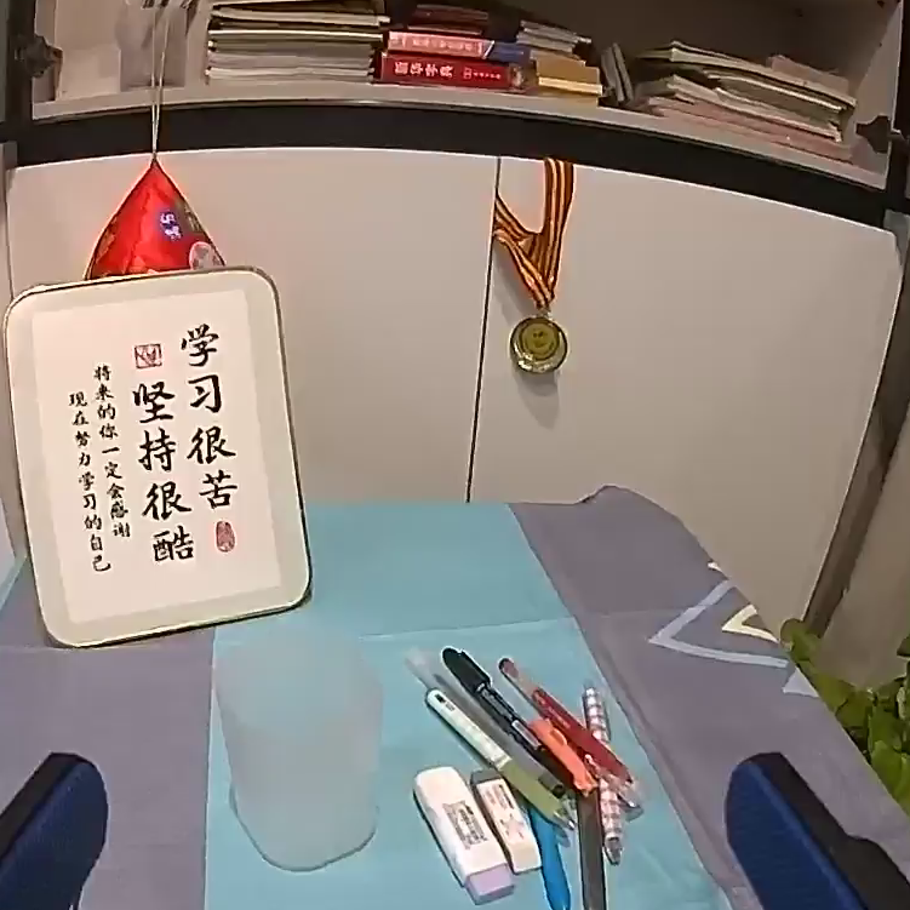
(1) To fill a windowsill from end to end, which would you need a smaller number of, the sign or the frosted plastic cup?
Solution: the sign
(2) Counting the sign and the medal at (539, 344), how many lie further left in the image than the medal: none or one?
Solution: one
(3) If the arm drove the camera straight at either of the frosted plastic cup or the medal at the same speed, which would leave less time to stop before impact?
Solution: the frosted plastic cup
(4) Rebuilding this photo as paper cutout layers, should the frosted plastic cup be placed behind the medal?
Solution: no
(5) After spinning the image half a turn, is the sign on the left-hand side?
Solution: no
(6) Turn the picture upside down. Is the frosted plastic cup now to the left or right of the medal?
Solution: right
